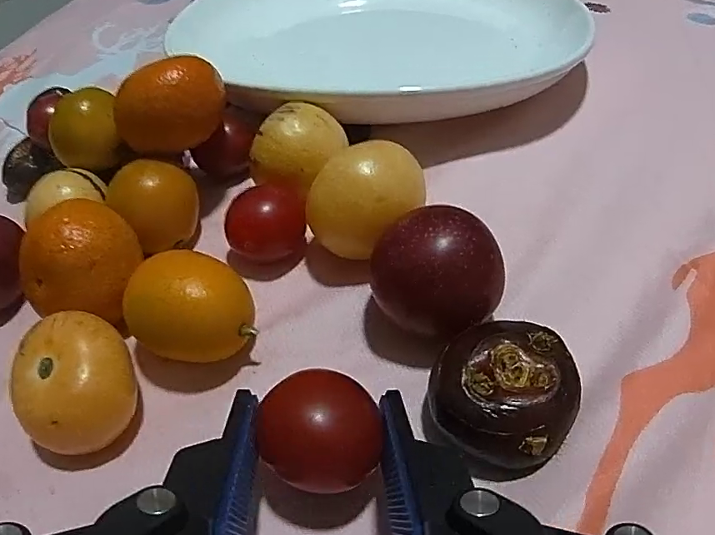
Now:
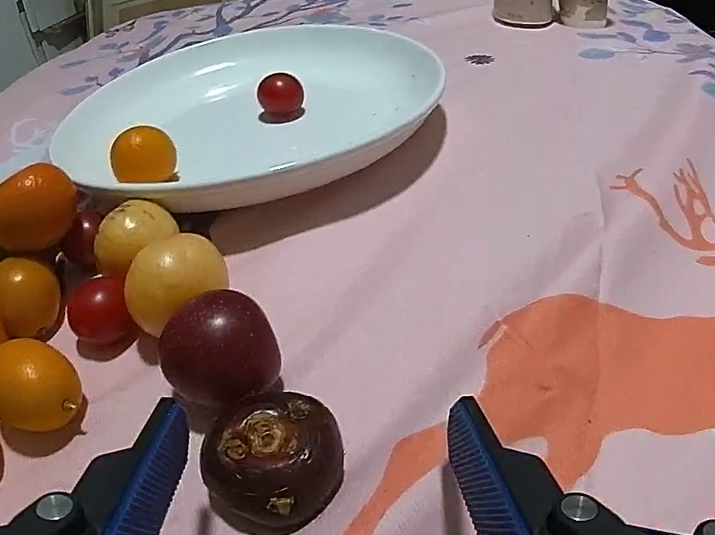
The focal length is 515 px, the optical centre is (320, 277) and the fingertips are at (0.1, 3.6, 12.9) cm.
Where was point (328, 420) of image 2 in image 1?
[566, 353]
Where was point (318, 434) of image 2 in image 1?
[566, 368]
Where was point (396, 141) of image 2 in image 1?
[558, 75]
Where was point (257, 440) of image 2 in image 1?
[505, 373]
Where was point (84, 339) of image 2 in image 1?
[246, 254]
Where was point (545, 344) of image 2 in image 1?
out of view
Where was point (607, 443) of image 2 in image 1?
out of view
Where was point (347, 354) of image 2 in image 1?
[550, 286]
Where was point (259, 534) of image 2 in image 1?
[496, 477]
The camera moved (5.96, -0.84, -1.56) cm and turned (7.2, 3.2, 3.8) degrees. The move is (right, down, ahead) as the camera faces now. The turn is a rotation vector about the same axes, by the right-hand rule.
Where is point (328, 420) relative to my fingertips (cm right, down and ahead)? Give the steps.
Match in image 1: (566, 353)
Lens distortion: too large to triangulate
Depth by eye ≈ 14.3 cm
Right of the camera = (x - centre x) · depth / focal length = (328 - 320) · 14.3 / 515 = 0.2 cm
Down from the camera = (y - centre y) · depth / focal length = (420 - 277) · 14.3 / 515 = 4.0 cm
Offset = (right, down, depth) - fingertips = (0.2, 4.0, 14.3) - (0.1, 3.6, 12.9) = (0.1, 0.4, 1.4) cm
Between the fingers? maybe
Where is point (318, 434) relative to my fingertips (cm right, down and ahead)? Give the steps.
Match in image 1: (566, 368)
Lens distortion: too large to triangulate
Depth by eye ≈ 13.8 cm
Right of the camera ≈ -0.1 cm
Down from the camera ≈ 4.4 cm
Offset = (right, down, depth) - fingertips = (-0.1, 4.4, 13.8) - (0.1, 3.6, 12.9) = (-0.2, 0.8, 0.9) cm
Between the fingers? maybe
